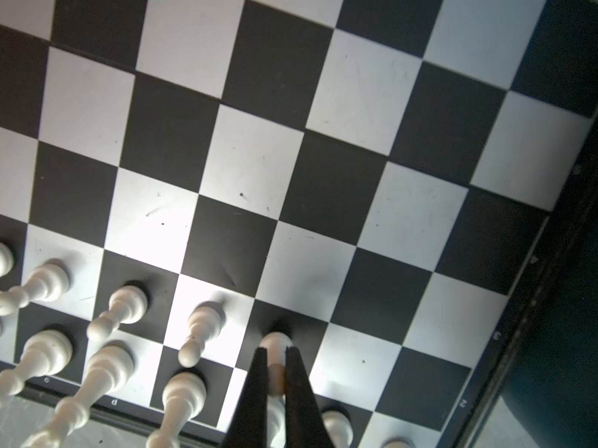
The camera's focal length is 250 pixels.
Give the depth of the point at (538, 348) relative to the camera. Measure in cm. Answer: 12.1
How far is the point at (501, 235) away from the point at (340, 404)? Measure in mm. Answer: 103
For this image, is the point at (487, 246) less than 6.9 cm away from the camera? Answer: no
